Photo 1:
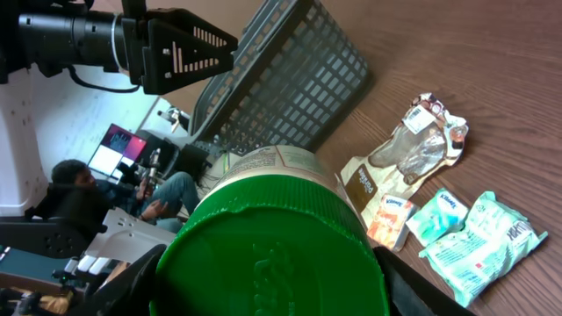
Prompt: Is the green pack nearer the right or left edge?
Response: right

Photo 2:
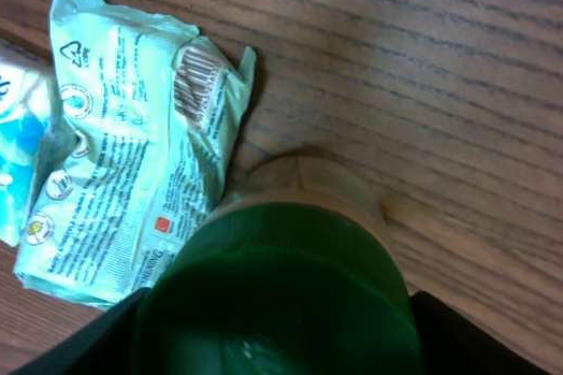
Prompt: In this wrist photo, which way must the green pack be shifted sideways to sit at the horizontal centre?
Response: right

